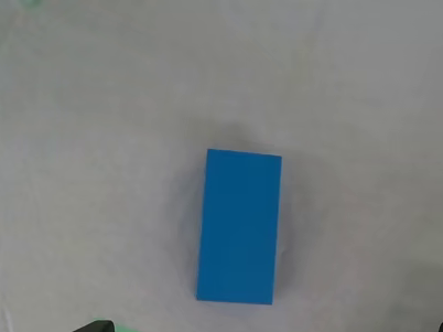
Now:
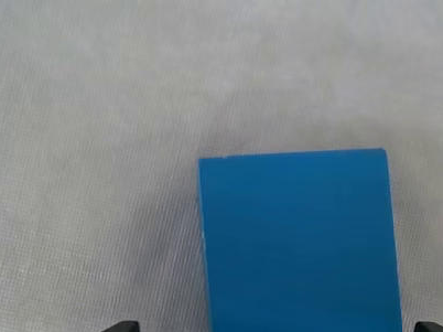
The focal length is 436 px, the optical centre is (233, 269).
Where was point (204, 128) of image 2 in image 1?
[213, 138]
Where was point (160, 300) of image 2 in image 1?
[180, 214]
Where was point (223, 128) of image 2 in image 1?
[221, 140]
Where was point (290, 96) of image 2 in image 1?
[255, 130]
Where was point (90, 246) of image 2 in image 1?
[152, 184]
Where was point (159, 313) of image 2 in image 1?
[179, 220]
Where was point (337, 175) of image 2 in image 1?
[261, 163]
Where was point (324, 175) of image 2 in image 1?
[255, 162]
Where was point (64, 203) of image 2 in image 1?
[143, 162]
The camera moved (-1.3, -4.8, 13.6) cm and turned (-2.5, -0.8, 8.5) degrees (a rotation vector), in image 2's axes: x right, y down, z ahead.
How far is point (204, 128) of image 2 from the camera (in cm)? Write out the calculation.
In image 1: (213, 138)
Lens distortion: small
With the camera's turn undone = (213, 138) rotated by (2.5, 0.8, -8.5) degrees = (198, 121)
Disparity in y = 121 - 128 = -7 px, too small to triangulate
Depth by eye ≈ 12.3 cm
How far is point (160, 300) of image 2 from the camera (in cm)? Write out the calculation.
In image 1: (180, 214)
Lens distortion: small
With the camera's turn undone = (180, 214) rotated by (2.5, 0.8, -8.5) degrees = (177, 203)
Disparity in y = 203 - 300 = -97 px
Pixels from centre = 203 - 269 = -66 px
Depth = (focal length · move down - pixels from centre · move ahead) / disparity = (436 · (-4.8) - (-66) · 13.6) / (-97) = (-2092.8 - (-897.6)) / (-97) = -1195.2 / (-97) = 12.3 cm
